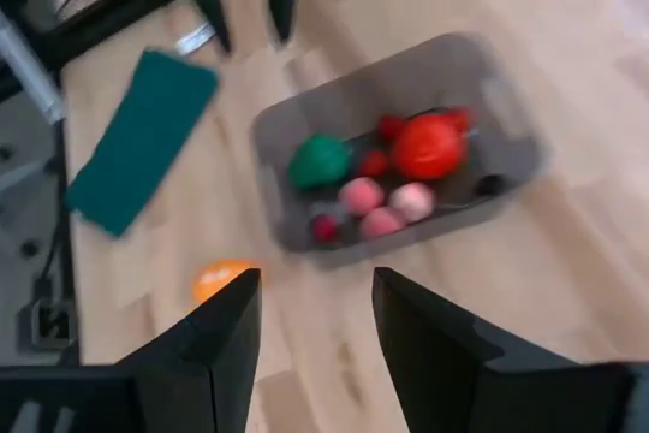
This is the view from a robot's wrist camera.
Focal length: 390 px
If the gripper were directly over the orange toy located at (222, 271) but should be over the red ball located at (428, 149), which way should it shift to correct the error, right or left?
right
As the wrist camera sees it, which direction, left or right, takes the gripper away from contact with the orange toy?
right
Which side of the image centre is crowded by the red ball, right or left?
right
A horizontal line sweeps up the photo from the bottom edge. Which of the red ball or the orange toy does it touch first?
the orange toy
